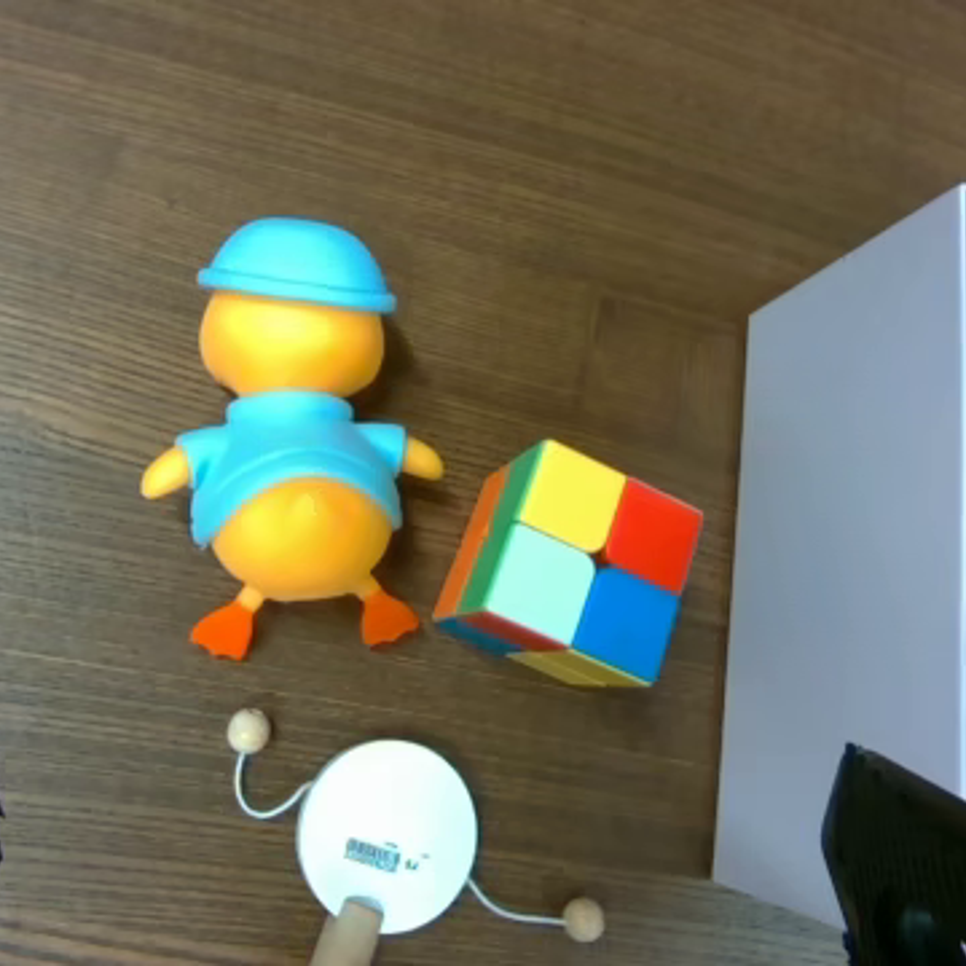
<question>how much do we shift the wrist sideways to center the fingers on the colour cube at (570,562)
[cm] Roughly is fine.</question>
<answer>Roughly 4 cm right.</answer>
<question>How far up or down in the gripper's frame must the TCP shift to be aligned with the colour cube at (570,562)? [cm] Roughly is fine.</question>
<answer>The up/down offset of the colour cube at (570,562) from the tool axis, in the gripper frame, is 4 cm down.</answer>
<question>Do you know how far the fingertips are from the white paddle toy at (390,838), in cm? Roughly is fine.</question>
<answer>Estimated at 15 cm.</answer>
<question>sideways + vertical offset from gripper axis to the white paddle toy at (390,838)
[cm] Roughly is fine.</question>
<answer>It's 1 cm left and 12 cm down in the gripper's frame.</answer>
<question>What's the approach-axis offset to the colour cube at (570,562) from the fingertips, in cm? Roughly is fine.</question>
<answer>12 cm.</answer>
